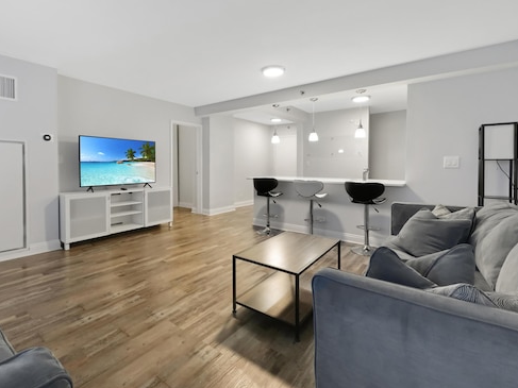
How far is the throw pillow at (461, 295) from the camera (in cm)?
96.8
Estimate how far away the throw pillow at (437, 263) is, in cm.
136.7
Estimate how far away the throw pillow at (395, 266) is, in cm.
119.2
